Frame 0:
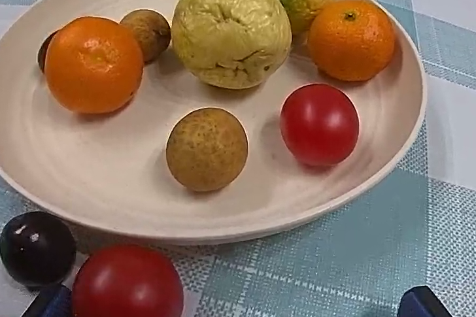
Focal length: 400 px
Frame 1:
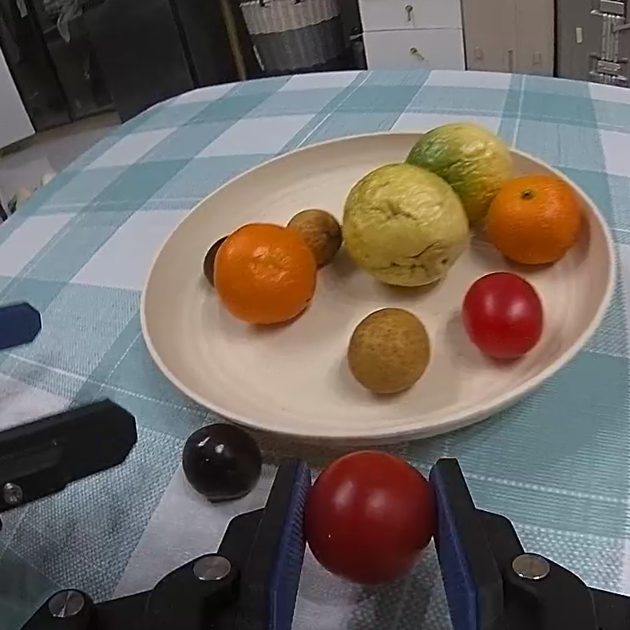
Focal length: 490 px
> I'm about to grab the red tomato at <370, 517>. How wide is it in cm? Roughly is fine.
That'd be about 3 cm.
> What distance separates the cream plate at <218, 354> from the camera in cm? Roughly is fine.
Close to 19 cm.
